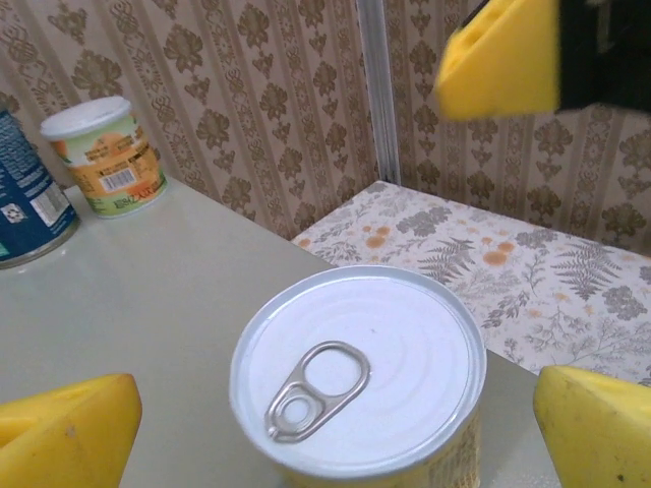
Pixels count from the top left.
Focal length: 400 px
If the pale lid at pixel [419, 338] were slid straight toward the yellow can at pixel [98, 137], would it move right or left across the image?
left
If columns are counted from the image's left edge, is the pale lid's column number minus the blue can at pixel [39, 219]'s positive or negative?
positive
If the camera pans left, does the blue can at pixel [39, 219] leave the frame earlier or later than whatever is at the centre right now?
later
Sorting items by how far they are from the camera, farthest first, does the blue can at pixel [39, 219] come after the pale lid?
no
If paint floods the photo upward from the bottom, does the pale lid stay clear of it longer than the yellow can at pixel [98, 137]?
no
